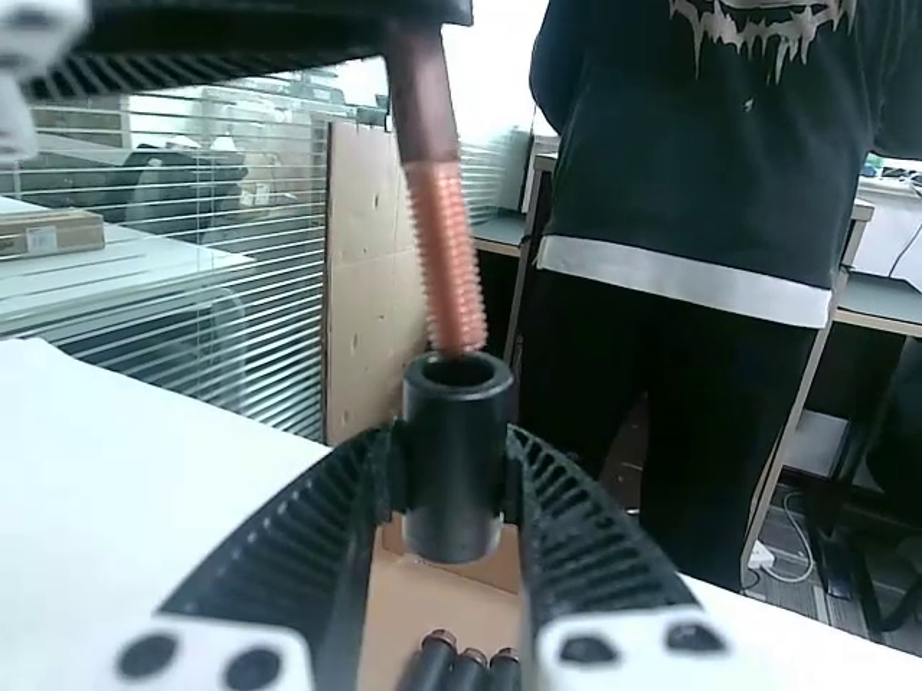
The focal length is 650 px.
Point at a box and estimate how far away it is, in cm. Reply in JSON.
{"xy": [55, 231], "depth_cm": 80.7}
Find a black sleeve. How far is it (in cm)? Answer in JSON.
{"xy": [555, 56], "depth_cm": 88.5}
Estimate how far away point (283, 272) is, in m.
1.14
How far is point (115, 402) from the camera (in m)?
0.60
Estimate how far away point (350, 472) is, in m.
0.12
